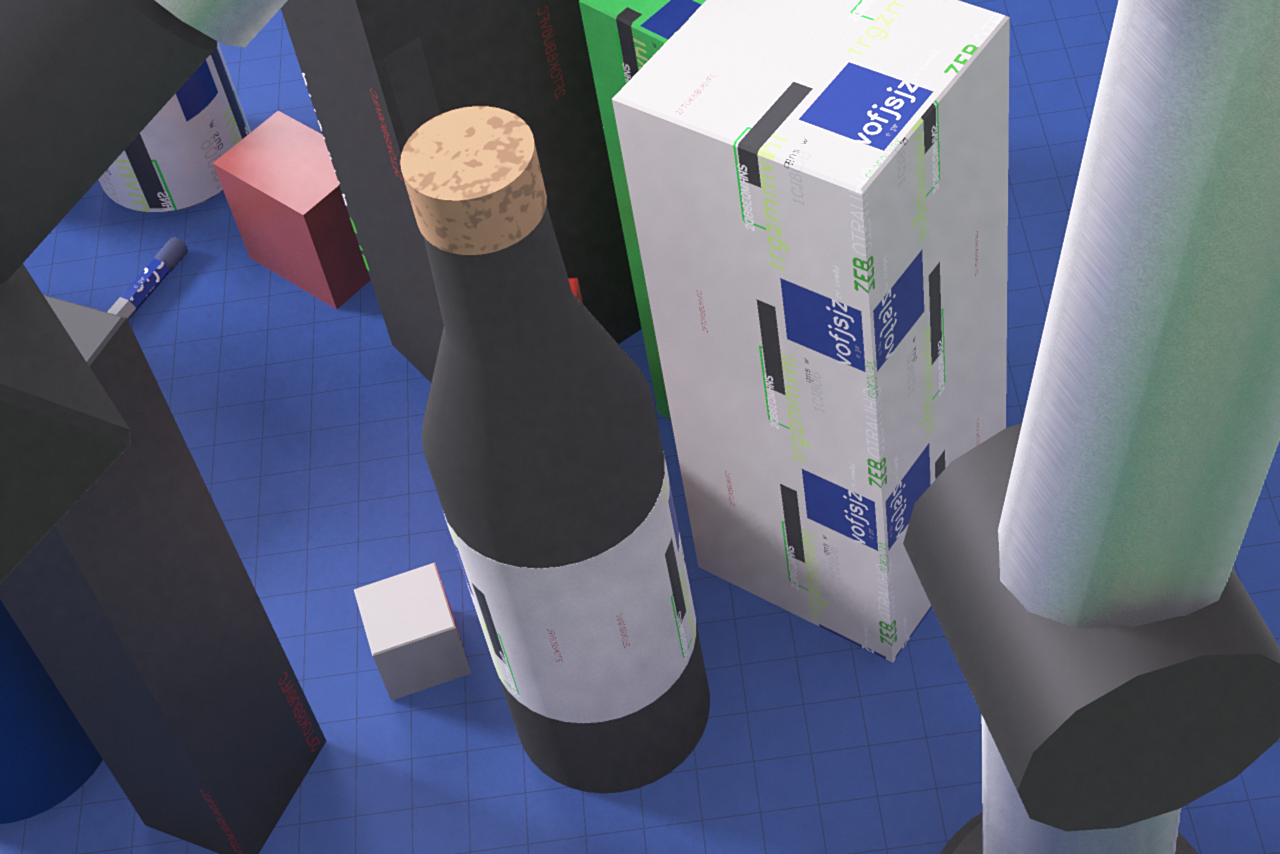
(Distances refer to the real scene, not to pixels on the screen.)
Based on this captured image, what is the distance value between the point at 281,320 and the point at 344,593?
0.129 meters

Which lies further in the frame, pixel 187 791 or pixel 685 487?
pixel 685 487

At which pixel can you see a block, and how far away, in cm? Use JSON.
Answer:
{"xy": [293, 209], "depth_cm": 72.4}

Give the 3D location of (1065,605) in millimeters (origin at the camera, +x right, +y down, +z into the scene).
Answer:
(81, 34, 398)

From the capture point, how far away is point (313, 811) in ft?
2.051

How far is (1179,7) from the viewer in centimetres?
30.0

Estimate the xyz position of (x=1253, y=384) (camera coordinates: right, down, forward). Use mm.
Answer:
(103, -7, 347)

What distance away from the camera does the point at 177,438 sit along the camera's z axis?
524 millimetres

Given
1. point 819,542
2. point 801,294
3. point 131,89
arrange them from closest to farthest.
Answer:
1. point 131,89
2. point 801,294
3. point 819,542

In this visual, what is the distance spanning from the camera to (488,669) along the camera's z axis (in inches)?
25.57

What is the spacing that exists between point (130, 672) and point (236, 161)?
0.261 m

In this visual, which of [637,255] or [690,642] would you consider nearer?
[690,642]

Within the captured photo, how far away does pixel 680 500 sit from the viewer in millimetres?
682

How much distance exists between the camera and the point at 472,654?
654 mm

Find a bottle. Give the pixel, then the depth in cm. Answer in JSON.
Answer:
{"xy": [551, 473], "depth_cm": 50.5}

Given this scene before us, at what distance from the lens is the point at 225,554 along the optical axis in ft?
1.832

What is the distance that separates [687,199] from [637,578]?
100 mm

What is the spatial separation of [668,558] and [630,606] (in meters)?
0.017

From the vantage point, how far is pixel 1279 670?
15.82 inches
